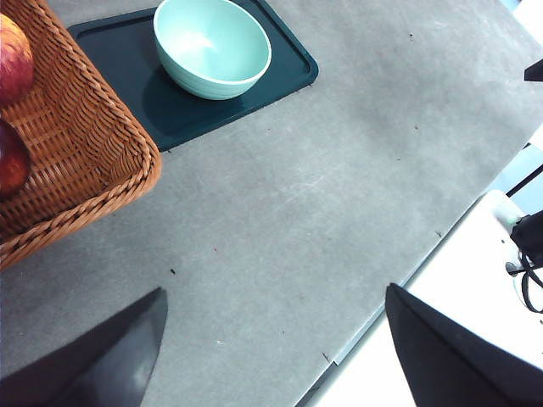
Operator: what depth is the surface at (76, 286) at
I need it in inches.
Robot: 12.0 in
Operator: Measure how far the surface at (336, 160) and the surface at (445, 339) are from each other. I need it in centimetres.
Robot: 38.7 cm
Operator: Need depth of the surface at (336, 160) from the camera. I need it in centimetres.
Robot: 46.2 cm
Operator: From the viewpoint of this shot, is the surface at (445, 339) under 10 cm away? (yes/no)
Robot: yes
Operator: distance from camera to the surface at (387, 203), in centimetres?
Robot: 46.4 cm
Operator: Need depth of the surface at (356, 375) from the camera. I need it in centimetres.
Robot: 36.1 cm
